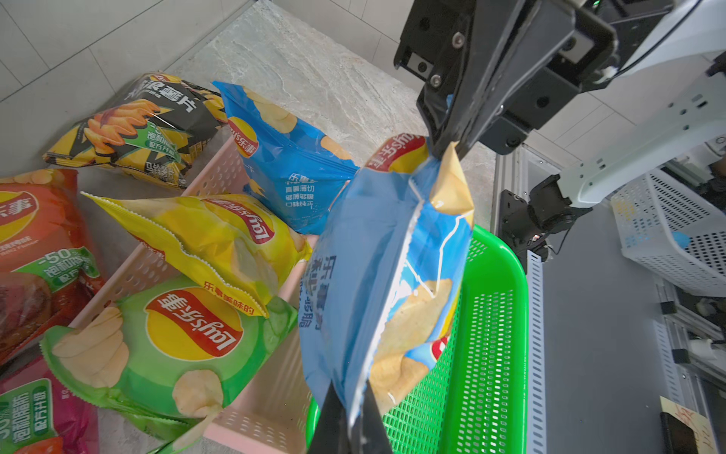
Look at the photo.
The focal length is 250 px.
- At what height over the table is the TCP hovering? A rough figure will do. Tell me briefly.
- The tips are 29 cm up.
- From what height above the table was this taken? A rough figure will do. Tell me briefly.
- It's 39 cm up.
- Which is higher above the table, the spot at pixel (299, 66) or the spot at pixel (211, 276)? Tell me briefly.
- It's the spot at pixel (211, 276).
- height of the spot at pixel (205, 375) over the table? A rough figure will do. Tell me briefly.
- It's 14 cm up.
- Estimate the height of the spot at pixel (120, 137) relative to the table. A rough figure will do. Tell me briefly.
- Its height is 7 cm.
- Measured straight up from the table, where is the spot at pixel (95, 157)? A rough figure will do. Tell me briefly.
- It's 6 cm up.
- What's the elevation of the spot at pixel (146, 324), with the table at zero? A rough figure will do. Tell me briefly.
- It's 14 cm up.
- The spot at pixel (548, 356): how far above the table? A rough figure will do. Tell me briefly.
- Its height is 0 cm.
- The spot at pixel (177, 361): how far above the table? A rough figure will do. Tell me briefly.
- Its height is 14 cm.
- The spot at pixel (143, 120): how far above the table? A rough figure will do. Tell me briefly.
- It's 8 cm up.
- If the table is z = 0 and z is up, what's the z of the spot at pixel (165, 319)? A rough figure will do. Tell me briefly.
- Its height is 13 cm.
